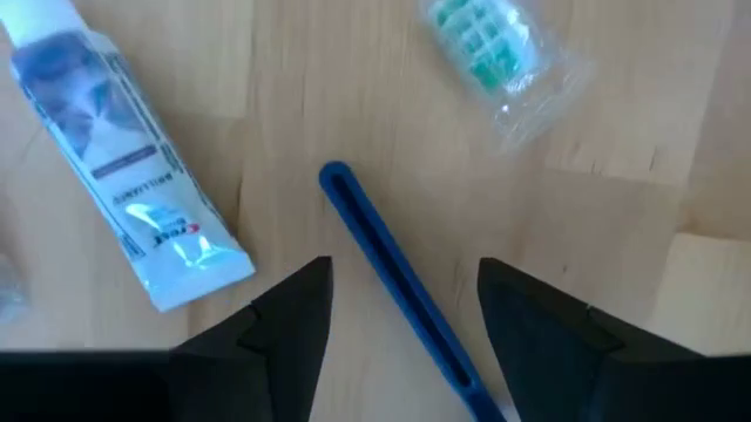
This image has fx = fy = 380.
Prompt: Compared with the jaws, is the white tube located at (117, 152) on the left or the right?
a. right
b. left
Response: b.

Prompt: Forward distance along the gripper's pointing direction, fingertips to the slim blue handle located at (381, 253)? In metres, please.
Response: 0.011 metres

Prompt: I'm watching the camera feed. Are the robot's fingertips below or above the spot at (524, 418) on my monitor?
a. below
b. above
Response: b.

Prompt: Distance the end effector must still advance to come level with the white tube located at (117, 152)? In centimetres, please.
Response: 0.7 centimetres

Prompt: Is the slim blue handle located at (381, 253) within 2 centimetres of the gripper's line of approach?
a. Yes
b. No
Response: a.

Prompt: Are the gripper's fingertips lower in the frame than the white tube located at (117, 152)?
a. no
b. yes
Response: b.

